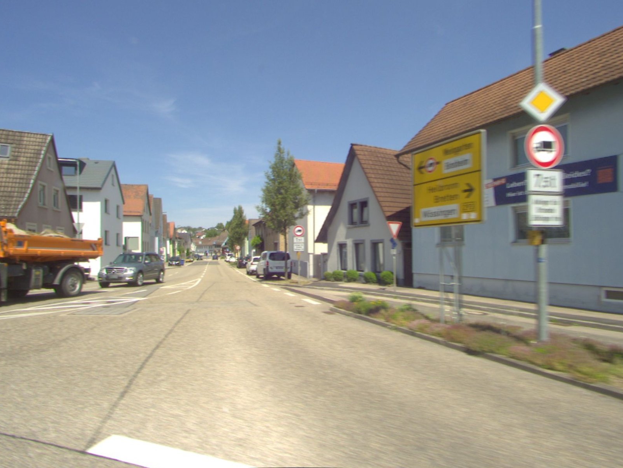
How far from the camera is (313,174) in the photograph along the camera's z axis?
33345 mm

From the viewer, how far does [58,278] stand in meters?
11.8

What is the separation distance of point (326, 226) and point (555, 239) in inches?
567

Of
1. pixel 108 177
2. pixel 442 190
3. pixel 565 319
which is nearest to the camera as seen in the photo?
pixel 442 190

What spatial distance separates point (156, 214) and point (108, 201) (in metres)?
39.2

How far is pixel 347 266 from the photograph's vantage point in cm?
2352

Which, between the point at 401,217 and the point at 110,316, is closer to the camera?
the point at 110,316

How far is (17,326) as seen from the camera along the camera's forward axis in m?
6.97

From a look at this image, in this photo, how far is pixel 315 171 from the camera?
112 feet

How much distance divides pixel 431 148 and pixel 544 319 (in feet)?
22.4

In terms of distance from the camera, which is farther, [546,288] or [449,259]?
[449,259]

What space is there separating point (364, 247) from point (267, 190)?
6698mm

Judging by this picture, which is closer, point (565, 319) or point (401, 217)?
point (565, 319)

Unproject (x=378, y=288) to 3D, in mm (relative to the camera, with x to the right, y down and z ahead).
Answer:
(3189, 2522, 18411)

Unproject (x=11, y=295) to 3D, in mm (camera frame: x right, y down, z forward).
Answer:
(-10023, 1961, 12361)

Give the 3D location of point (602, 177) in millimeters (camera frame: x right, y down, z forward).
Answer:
(8459, -1568, 11508)

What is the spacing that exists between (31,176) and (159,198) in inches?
2182

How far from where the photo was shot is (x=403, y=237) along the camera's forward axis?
19.2 meters

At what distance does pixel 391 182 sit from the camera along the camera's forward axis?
861 inches

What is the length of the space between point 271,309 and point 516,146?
1062cm

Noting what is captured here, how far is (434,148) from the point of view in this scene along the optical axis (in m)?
7.47

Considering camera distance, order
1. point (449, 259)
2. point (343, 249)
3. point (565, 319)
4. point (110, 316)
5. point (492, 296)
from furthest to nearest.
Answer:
point (343, 249) → point (449, 259) → point (492, 296) → point (565, 319) → point (110, 316)

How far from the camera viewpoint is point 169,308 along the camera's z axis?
10.0m
